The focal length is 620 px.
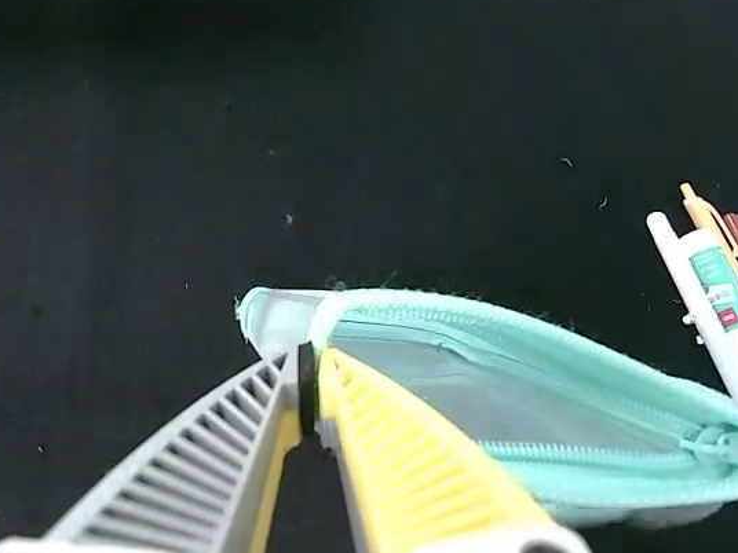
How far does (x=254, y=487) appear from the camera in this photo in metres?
0.10

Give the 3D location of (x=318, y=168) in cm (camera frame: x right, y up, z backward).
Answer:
(-2.9, 6.3, -36.0)

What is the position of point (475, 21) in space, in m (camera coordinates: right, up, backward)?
(0.069, 0.166, -0.406)

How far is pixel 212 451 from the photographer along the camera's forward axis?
9.6cm

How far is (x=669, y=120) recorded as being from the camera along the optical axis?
396mm

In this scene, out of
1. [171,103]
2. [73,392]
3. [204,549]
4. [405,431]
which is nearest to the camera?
[204,549]

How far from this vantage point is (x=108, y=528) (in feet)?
0.26

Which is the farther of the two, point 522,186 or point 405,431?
point 522,186

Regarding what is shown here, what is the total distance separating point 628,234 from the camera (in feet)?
1.20

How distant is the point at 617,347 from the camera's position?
0.34 meters

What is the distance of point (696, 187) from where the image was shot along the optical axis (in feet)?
1.25

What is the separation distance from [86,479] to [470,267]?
22.1cm

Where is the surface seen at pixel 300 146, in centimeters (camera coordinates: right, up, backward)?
(-4.0, 7.6, -36.3)

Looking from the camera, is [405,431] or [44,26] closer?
[405,431]

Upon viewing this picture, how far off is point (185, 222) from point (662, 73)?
313 millimetres

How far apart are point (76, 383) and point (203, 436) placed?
0.24m

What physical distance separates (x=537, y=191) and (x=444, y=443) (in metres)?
0.29

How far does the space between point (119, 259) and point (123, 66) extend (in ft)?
0.41

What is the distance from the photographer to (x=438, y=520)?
8.4cm

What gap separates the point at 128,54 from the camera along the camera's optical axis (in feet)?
1.22

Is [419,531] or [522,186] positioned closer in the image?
[419,531]

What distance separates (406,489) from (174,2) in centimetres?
38.4

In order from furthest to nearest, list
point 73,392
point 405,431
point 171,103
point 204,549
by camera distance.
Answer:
point 171,103, point 73,392, point 405,431, point 204,549
